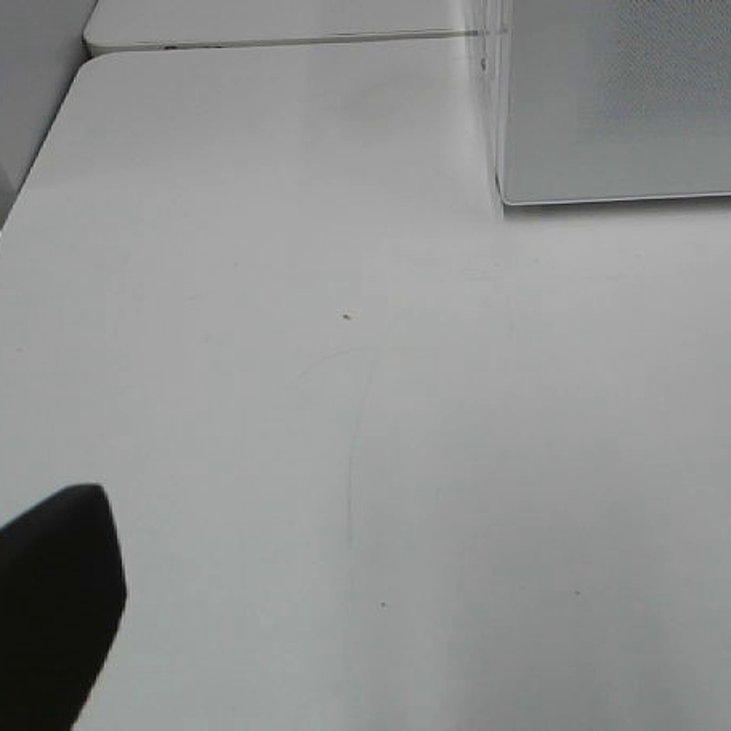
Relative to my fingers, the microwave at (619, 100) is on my right.
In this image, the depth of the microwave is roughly 48.0 centimetres.
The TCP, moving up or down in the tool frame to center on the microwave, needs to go 4.3 centimetres up.
